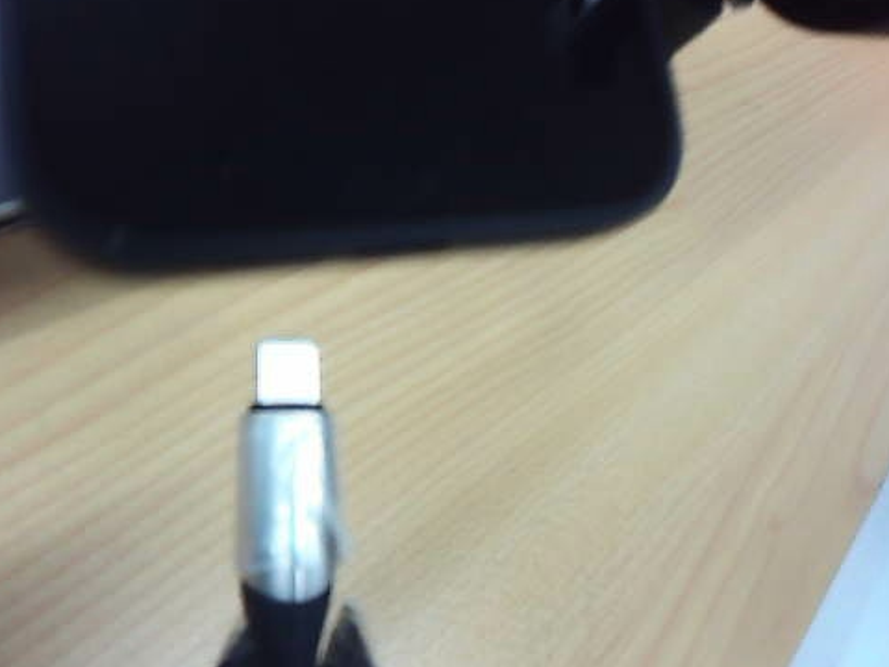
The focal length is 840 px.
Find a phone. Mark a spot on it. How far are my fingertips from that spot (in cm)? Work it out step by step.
Where the fingertips would meet: at (300, 637), depth ≈ 9.5 cm
Phone: at (332, 60), depth ≈ 9.1 cm
Ahead = object depth - fingertip depth = 9.1 - 9.5 = -0.4 cm
Right of the fingertips ≈ 0.4 cm
Down from the fingertips ≈ -6.4 cm
Distance = sqrt(ahead^2 + right^2 + down^2) = sqrt((-0.4)^2 + 0.4^2 + (-6.4)^2) = 6.4 cm
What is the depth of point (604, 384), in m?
0.260
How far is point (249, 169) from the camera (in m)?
0.084
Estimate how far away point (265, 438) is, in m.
0.087
